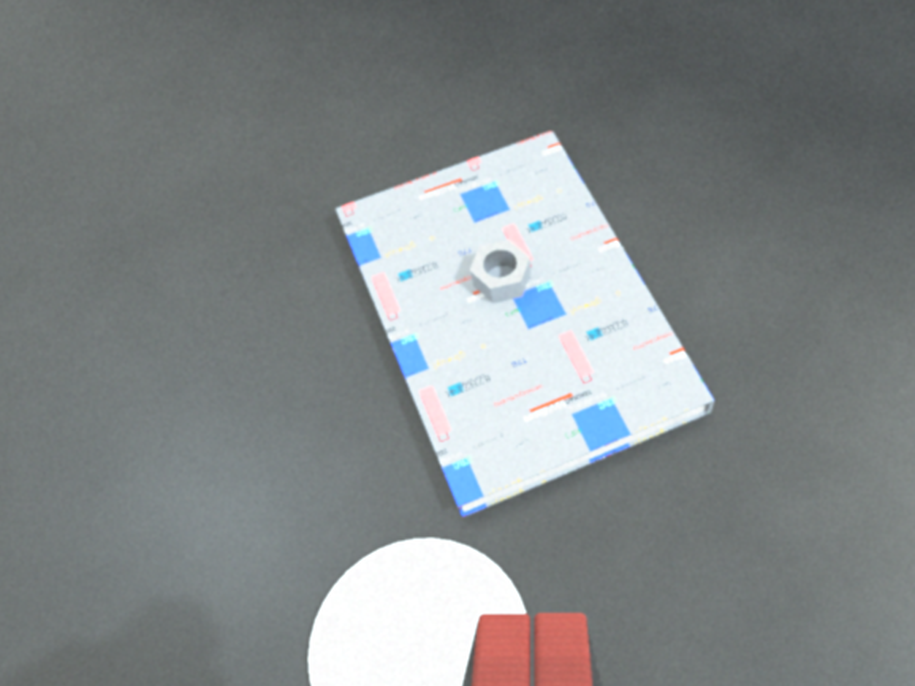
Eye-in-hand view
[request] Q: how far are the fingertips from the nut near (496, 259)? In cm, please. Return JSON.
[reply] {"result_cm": 29.3}
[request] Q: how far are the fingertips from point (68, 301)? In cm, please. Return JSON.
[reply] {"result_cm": 39.4}
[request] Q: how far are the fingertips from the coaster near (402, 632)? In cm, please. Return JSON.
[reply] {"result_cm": 21.5}
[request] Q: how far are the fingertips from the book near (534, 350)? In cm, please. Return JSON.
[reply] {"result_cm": 26.0}
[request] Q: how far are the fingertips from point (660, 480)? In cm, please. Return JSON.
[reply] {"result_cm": 23.8}
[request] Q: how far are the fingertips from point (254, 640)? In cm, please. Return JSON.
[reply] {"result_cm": 24.5}
